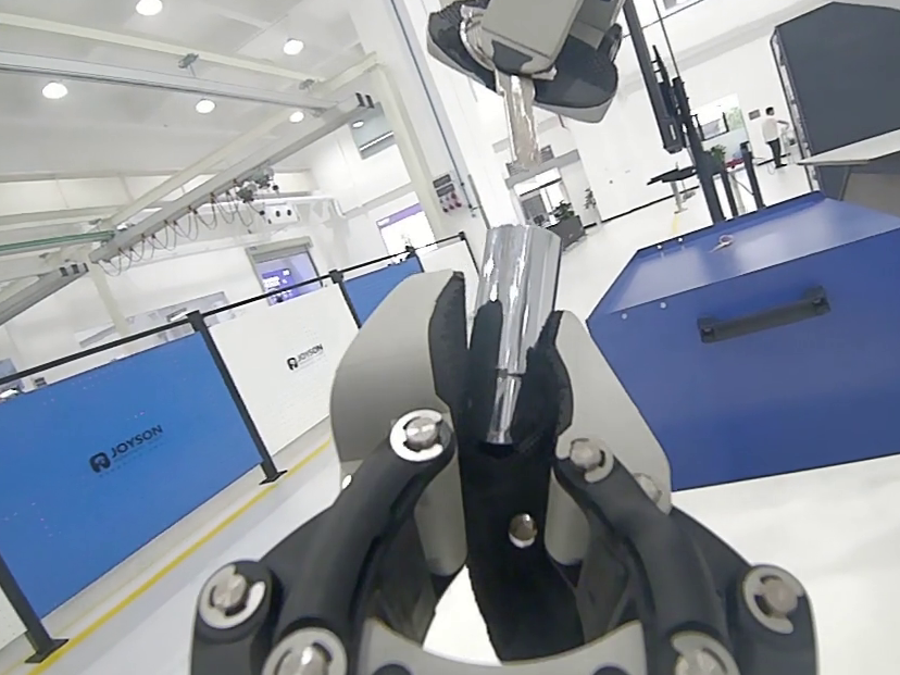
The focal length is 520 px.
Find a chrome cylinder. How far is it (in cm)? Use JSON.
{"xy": [512, 330], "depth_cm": 11.9}
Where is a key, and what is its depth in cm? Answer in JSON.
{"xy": [523, 124], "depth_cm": 14.5}
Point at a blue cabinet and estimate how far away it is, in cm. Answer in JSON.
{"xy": [799, 353], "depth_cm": 58.0}
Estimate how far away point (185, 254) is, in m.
6.258
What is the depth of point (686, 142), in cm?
250.3
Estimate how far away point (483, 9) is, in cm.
14.2
